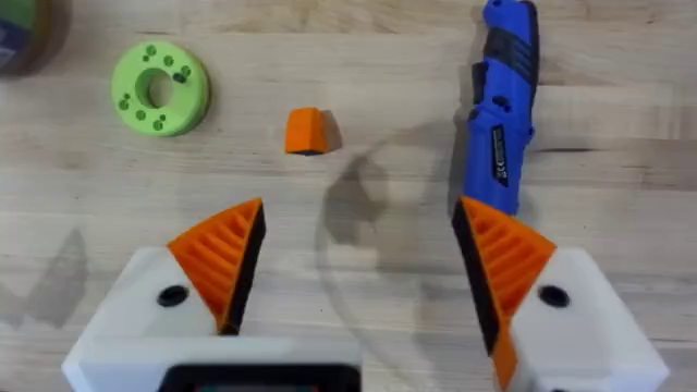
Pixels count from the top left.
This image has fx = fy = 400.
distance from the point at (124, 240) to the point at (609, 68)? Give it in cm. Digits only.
48.8
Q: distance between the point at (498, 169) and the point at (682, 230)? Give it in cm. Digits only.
18.9
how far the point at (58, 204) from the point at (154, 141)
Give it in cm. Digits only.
12.3
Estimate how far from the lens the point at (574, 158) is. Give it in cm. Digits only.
36.1
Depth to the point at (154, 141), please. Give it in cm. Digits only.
39.2
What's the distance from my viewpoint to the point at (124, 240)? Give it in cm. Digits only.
40.2
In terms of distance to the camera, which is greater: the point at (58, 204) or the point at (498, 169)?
point at (58, 204)
